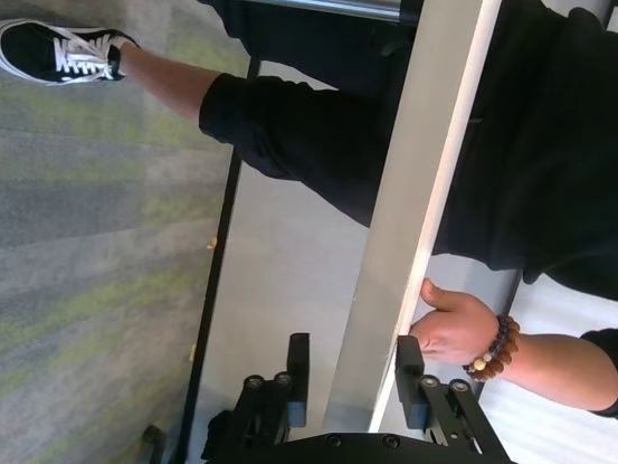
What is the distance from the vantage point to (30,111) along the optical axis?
845 millimetres

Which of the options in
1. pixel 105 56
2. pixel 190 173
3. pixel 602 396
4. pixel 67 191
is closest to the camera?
pixel 602 396

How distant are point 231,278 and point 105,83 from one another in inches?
32.26

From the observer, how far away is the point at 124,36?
91.2 cm

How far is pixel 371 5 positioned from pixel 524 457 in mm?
1431

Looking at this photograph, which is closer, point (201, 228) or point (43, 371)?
point (43, 371)

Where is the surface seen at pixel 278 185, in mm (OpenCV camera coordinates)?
(-100, -158, 1492)

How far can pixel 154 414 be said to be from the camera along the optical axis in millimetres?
1553

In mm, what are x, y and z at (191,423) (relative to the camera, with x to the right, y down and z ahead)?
(-469, 766, 1769)

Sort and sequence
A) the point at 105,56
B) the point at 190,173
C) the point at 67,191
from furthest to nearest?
the point at 190,173
the point at 67,191
the point at 105,56

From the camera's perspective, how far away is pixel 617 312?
1157mm

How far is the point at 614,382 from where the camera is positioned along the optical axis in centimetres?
49.9

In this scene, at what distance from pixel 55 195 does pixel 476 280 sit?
1122 mm

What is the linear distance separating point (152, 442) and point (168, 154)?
995 mm

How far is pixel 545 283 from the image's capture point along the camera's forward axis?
3.987 feet

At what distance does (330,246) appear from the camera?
4.748ft

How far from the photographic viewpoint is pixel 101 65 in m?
0.857

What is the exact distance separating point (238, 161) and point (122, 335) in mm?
667

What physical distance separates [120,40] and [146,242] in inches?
21.93

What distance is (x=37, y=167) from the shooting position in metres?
0.888

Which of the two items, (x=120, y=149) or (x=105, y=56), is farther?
(x=120, y=149)

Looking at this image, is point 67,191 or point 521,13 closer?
point 521,13

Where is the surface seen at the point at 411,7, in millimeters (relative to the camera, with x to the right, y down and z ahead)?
(71, -154, 299)
